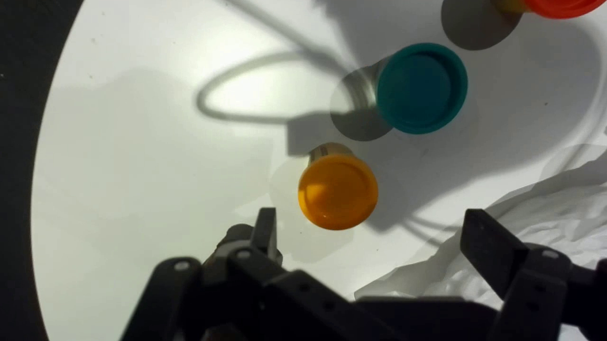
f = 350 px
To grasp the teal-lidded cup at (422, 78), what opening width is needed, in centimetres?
5.1
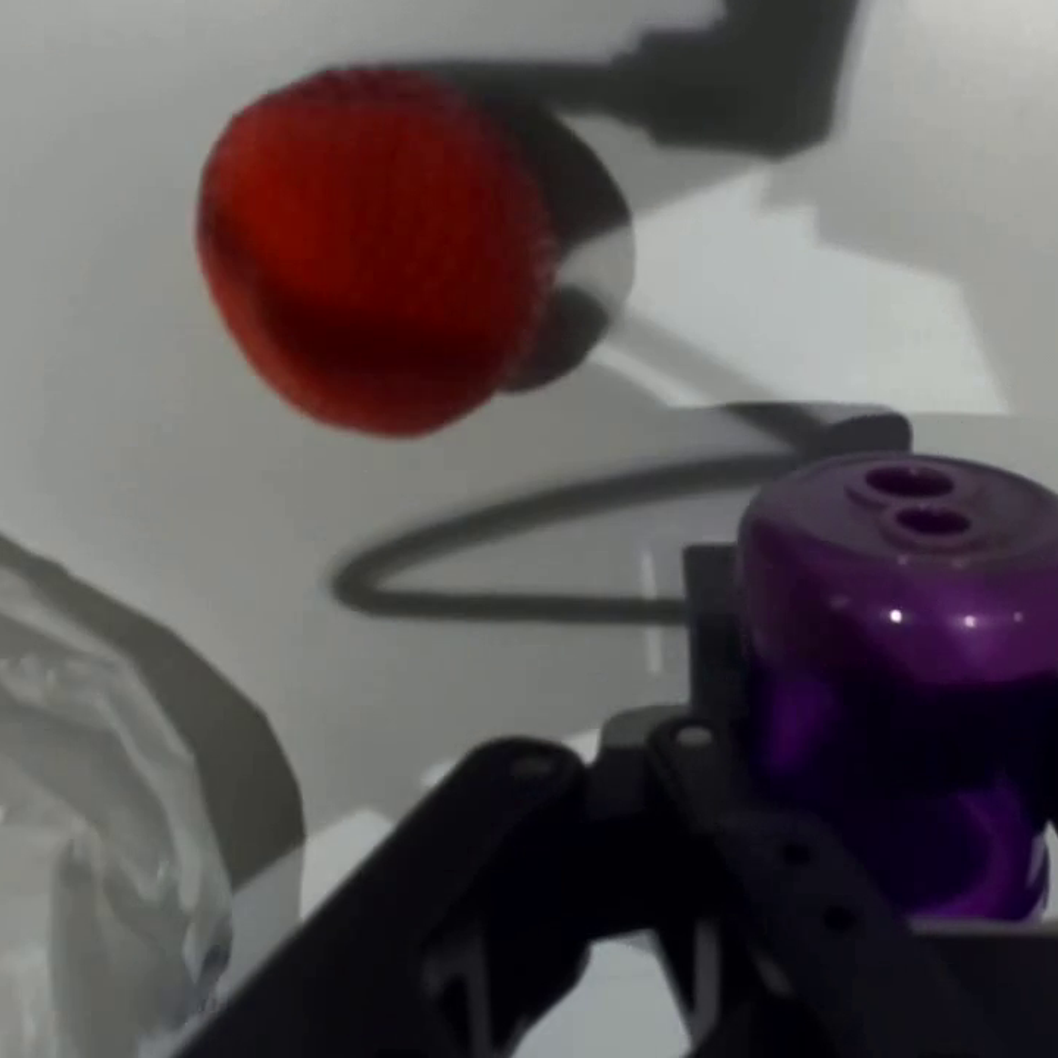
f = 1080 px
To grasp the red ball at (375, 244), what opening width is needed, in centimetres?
4.1
